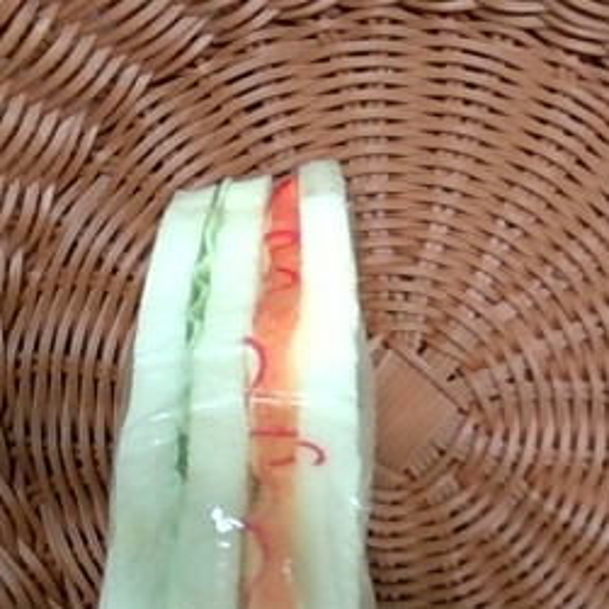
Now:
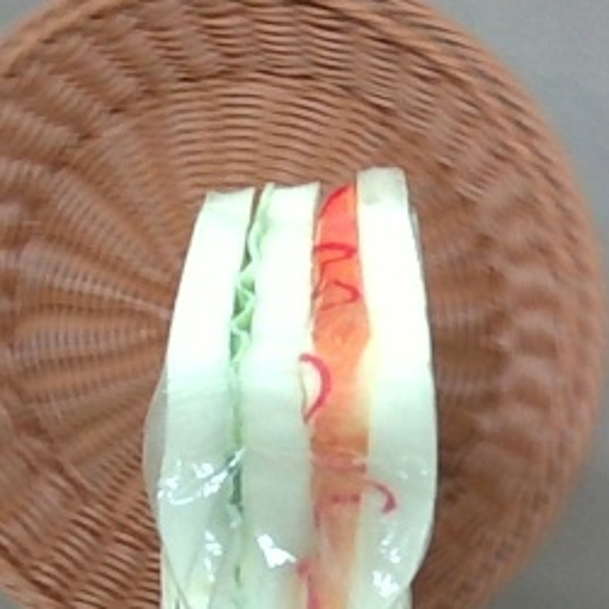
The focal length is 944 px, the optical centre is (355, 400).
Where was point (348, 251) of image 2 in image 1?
moved
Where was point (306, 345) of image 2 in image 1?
moved
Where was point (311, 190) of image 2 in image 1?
moved
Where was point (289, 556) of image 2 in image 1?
moved
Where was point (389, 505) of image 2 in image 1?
moved
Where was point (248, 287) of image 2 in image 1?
moved
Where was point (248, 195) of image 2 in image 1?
moved
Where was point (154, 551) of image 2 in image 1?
out of view
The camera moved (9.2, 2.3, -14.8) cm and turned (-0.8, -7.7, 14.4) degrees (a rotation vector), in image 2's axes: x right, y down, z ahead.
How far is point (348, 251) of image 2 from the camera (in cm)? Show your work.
Match in image 1: it moved, so can't triangulate
Depth ≈ 18.4 cm
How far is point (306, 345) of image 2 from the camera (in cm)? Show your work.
Match in image 1: it moved, so can't triangulate
Depth ≈ 16.7 cm
